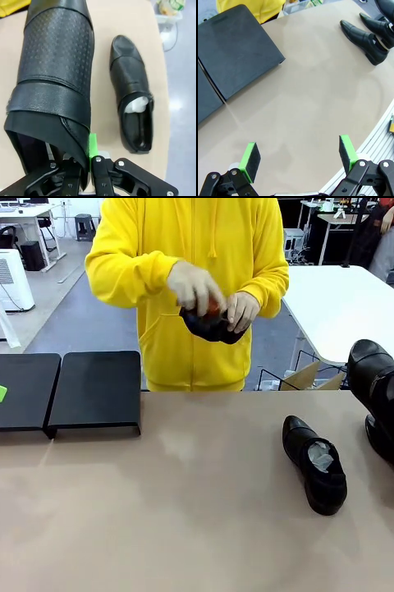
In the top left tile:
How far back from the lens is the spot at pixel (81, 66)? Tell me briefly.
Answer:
11.1 cm, roughly.
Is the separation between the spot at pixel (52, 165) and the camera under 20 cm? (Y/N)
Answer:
Y
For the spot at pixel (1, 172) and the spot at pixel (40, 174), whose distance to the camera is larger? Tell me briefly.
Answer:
The spot at pixel (1, 172).
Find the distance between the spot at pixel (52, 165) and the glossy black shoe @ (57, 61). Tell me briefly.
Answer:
I'd say 7.3 cm.
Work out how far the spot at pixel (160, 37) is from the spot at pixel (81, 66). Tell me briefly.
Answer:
Approximately 34.4 cm.
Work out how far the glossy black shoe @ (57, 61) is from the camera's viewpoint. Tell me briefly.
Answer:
It's 9.9 cm away.
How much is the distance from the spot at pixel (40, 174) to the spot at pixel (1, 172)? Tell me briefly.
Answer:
approx 44.0 cm
